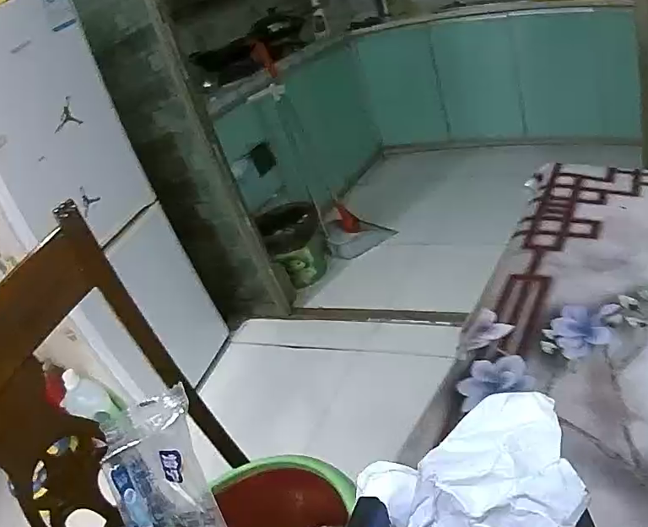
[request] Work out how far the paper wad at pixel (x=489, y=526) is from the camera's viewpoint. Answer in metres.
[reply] around 0.094 metres
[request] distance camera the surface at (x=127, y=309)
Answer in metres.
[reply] around 0.574 metres
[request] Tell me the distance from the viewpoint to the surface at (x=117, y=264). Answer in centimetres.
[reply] around 155.2 centimetres
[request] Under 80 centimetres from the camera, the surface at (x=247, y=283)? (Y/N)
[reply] N
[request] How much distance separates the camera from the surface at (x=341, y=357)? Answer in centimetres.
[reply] around 161.5 centimetres
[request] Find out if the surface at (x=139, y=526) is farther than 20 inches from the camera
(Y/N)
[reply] N
